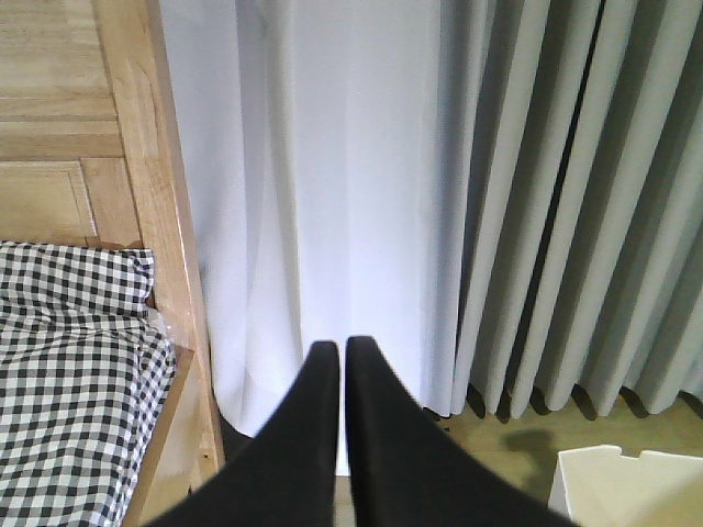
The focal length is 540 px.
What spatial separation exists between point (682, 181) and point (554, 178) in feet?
0.79

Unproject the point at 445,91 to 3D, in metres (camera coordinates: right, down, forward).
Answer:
(0.177, -0.252, 0.921)

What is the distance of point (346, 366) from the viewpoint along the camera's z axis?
10.6cm

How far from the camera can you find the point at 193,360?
921 millimetres

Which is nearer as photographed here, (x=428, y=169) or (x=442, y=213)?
(x=428, y=169)

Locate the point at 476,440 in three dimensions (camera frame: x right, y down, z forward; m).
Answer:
(0.316, 0.466, 1.279)

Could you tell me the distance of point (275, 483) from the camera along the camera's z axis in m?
0.07

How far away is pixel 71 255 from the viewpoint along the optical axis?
0.81 m

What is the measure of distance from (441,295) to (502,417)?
0.43 meters

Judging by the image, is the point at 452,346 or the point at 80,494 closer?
the point at 80,494

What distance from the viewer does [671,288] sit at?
1195 millimetres

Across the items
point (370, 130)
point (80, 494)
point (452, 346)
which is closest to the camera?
point (80, 494)

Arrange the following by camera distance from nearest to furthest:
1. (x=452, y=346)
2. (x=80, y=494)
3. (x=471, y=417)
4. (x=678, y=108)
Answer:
1. (x=80, y=494)
2. (x=678, y=108)
3. (x=452, y=346)
4. (x=471, y=417)

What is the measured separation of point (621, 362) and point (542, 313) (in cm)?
25.4

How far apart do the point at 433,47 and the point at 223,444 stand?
87.0 centimetres

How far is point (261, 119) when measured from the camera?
2.880 feet

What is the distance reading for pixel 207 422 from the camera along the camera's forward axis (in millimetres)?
1010

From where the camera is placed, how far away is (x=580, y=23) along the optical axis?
873 millimetres

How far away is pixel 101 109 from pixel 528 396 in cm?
106.5

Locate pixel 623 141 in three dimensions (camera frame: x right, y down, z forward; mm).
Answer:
(510, -181, 993)

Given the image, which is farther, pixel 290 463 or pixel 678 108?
pixel 678 108

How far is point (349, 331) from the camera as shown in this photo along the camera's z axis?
1001 mm

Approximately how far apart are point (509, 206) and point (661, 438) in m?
0.70
